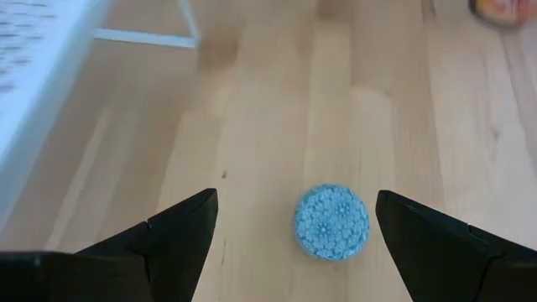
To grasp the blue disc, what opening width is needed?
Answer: 6.2 centimetres
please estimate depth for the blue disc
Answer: 22.8 centimetres
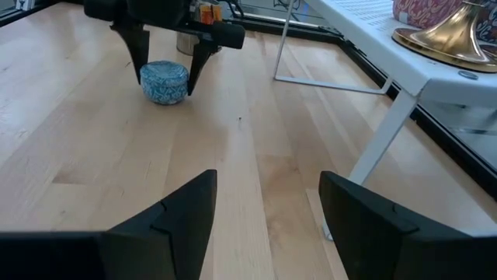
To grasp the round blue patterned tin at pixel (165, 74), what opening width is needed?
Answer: 5.7 centimetres
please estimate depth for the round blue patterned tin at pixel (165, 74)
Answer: 31.6 centimetres
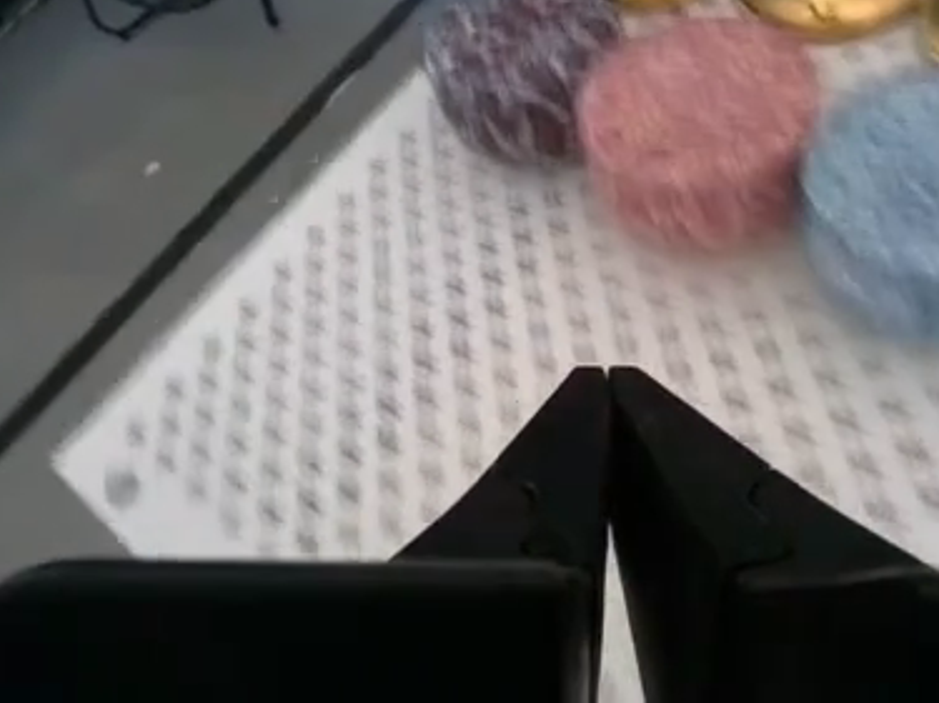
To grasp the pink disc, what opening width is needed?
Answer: 5.5 centimetres
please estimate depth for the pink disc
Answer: 20.4 centimetres
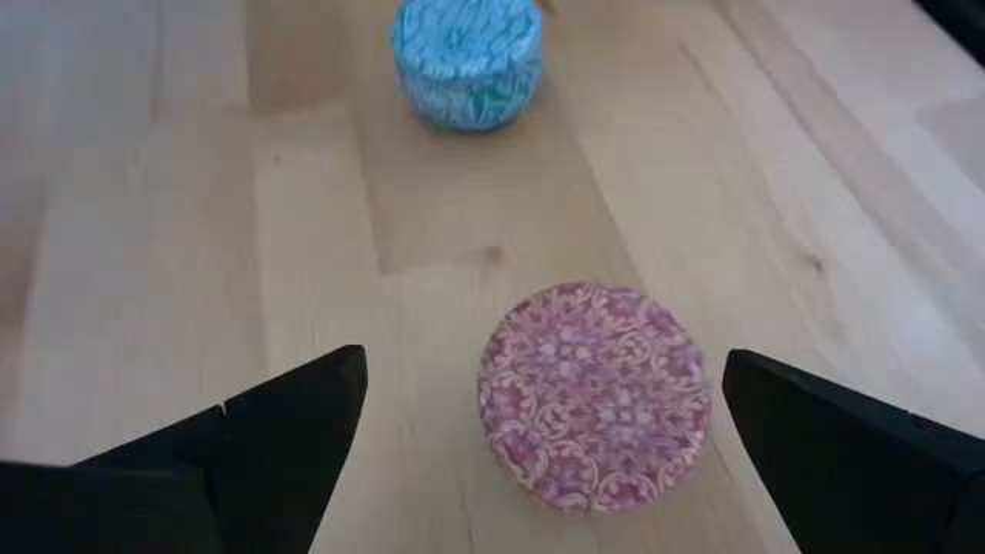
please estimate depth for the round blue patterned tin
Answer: 19.5 centimetres
